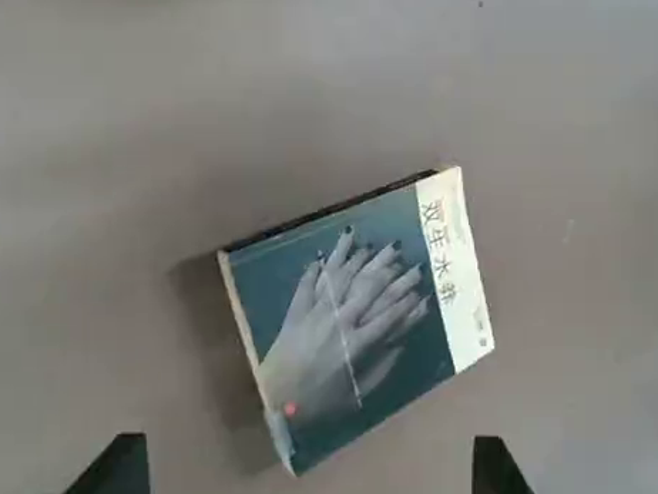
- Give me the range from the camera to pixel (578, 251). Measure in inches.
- About 21.3 in.
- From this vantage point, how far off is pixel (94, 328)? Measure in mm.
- Approximately 333 mm.
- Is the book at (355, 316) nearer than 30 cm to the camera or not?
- No.
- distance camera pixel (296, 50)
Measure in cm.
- It's about 37.8 cm away.
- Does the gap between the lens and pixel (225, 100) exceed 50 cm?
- No.
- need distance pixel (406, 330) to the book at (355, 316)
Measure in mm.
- 52 mm
